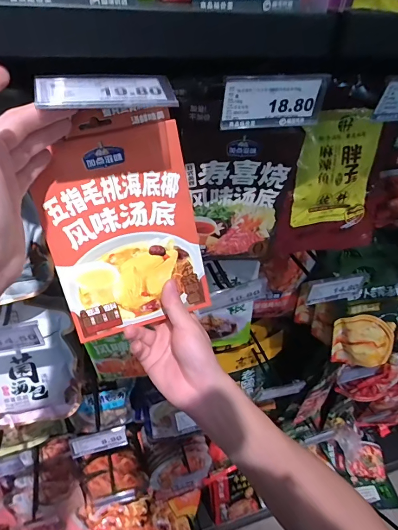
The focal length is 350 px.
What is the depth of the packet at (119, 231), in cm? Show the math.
Opposite edges: (103, 131), (143, 324)
Real size ≈ 19.1 cm
Apparent size = √((143 - 103)² + (324 - 131)²) = 197 px
Distance = focal length × real size / apparent size = 350 × 19.1 / 197 = 33.9 cm
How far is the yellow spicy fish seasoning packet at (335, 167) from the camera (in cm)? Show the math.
Opposite edges: (347, 109), (323, 223)
Real size ≈ 16.7 cm
Apparent size = √((347 - 323)² + (223 - 109)²) = 116 px
Distance = focal length × real size / apparent size = 350 × 16.7 / 116 = 50.4 cm
